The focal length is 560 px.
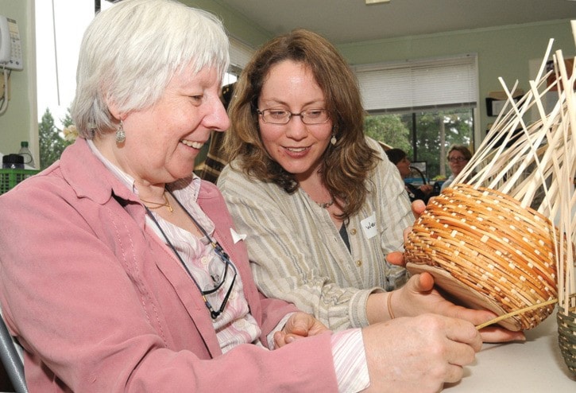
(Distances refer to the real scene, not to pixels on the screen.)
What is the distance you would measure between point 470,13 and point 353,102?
230 inches

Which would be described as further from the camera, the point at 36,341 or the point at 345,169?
the point at 345,169

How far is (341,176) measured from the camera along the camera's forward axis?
1.65 metres

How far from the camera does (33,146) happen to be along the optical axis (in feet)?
11.0

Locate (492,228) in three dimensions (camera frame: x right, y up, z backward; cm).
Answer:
(26, -4, -71)

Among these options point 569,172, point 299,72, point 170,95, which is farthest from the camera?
point 299,72

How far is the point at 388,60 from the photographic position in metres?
7.82

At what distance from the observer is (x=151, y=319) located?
0.91 m

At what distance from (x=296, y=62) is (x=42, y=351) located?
3.36 feet

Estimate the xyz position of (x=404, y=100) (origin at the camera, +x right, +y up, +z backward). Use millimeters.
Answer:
(1631, 1337, -7770)

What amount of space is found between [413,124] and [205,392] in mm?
7386

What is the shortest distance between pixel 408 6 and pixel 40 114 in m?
4.41

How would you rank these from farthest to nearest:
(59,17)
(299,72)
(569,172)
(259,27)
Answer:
(259,27) > (59,17) > (299,72) > (569,172)

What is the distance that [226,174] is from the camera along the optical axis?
153 centimetres

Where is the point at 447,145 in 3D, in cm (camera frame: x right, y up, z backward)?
(220, 70, -765)

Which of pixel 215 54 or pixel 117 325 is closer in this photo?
pixel 117 325

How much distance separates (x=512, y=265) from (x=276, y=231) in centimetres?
75

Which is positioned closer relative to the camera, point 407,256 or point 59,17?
point 407,256

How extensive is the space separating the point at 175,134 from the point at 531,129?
24.5 inches

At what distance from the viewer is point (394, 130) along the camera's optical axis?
25.6 ft

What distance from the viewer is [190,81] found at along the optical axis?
1040 mm

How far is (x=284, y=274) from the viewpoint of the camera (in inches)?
52.4

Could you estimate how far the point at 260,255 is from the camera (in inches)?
53.2
